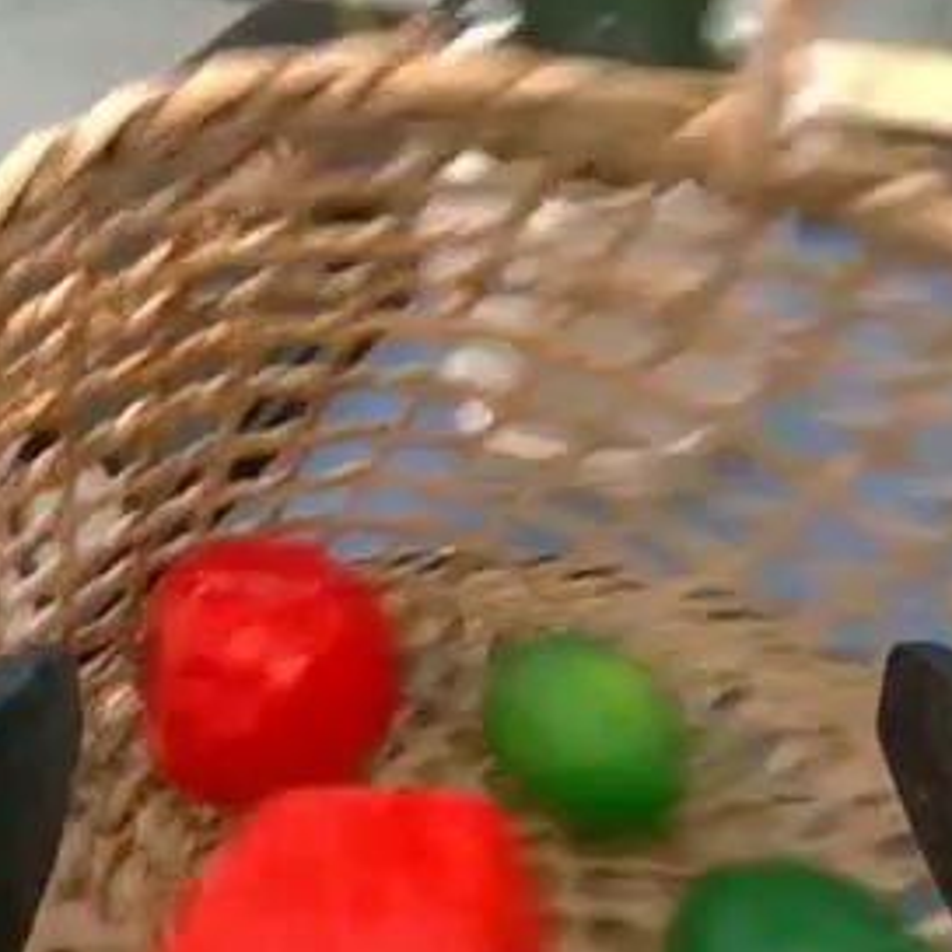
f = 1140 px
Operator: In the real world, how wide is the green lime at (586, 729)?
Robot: approx. 5.4 cm
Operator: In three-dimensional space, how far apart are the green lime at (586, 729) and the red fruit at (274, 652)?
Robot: approx. 8.7 cm
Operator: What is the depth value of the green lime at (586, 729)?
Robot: approx. 30.7 cm
